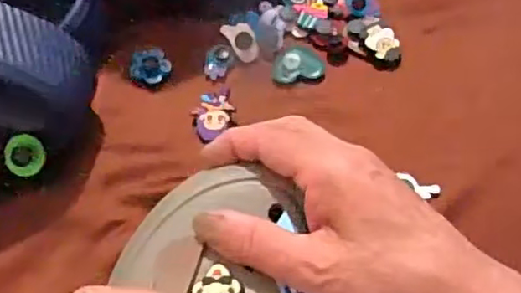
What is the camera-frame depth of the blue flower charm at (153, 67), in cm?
39.6
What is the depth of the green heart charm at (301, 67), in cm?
39.5
